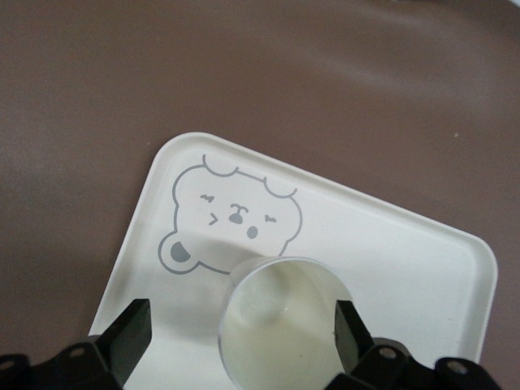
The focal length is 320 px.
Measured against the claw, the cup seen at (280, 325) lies right.
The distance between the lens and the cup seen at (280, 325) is 9.1 inches.
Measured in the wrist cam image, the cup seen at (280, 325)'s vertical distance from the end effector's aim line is 1.5 inches down.
